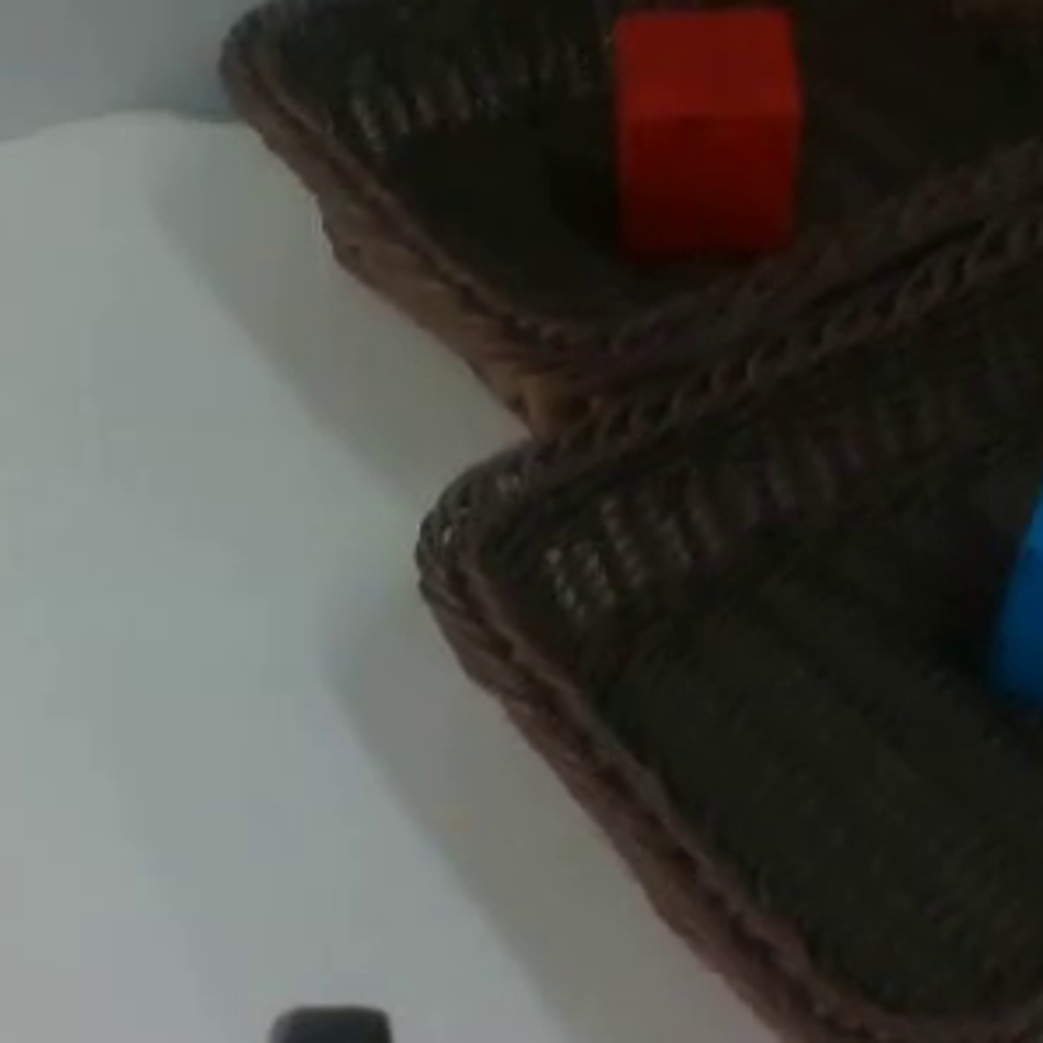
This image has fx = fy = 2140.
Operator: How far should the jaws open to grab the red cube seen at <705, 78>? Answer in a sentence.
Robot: Side to side, the width of the red cube seen at <705, 78> is about 5.0 centimetres.
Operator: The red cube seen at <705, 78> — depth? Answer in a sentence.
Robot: The red cube seen at <705, 78> is at a depth of 60.6 centimetres.
